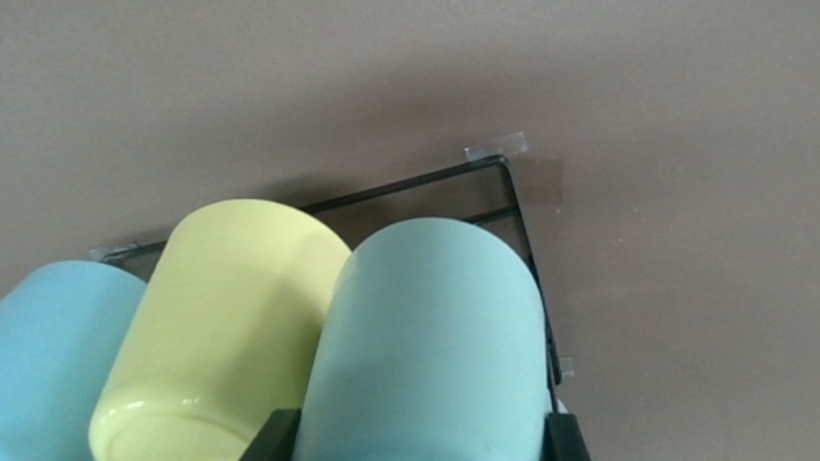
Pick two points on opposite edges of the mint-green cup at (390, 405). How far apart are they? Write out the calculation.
Actual span ≈ 5.4 cm
Opposite edges: (304, 405), (544, 407)
Span in the image = √((544 - 304)² + (407 - 405)²) = 240 px
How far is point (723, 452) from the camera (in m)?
0.357
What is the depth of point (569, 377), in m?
0.340
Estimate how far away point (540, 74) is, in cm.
28.5
